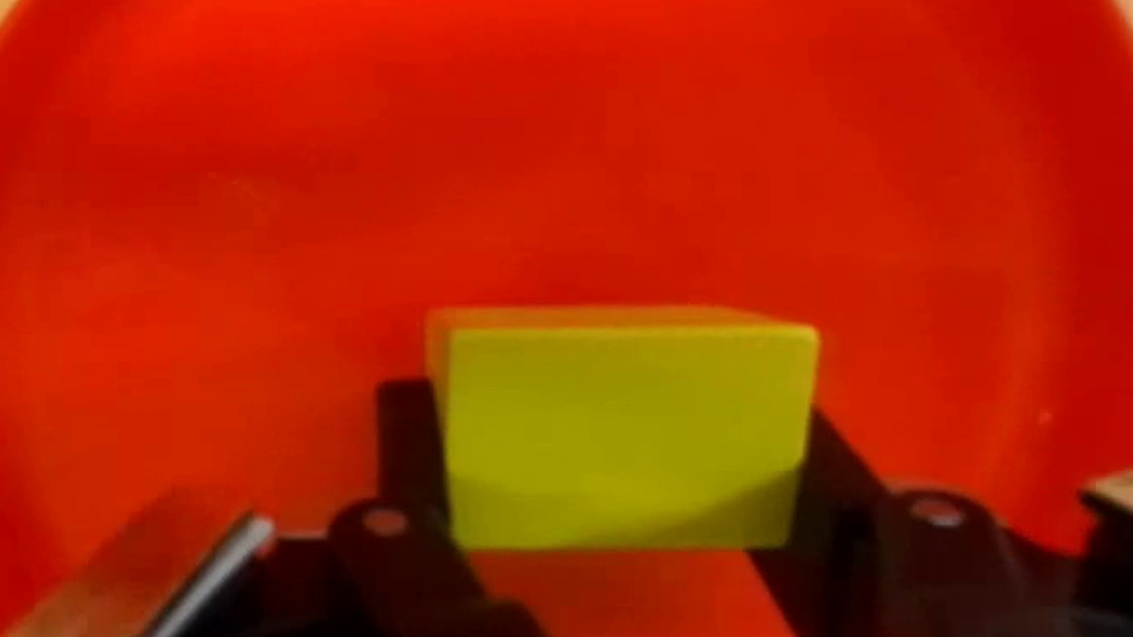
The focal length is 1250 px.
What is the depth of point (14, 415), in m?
0.20
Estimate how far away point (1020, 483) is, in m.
0.20
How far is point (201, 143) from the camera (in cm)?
18.6
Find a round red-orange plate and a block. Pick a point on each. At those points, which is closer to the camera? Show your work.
Round red-orange plate: pixel (573, 21), depth ≈ 18.1 cm
Block: pixel (627, 411), depth ≈ 14.7 cm
Comparison: 14.7 < 18.1
Answer: block
